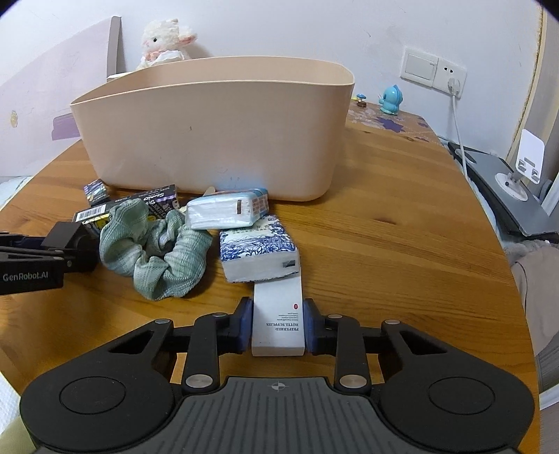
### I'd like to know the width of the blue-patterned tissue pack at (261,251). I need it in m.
0.045 metres, roughly.

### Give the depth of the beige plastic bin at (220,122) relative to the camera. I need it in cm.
The depth is 17.9 centimetres.

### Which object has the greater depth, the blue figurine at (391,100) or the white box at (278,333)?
The blue figurine is further.

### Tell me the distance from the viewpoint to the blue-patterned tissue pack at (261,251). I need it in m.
0.153 metres or so.

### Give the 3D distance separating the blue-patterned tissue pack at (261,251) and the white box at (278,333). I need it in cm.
About 4.9 centimetres apart.

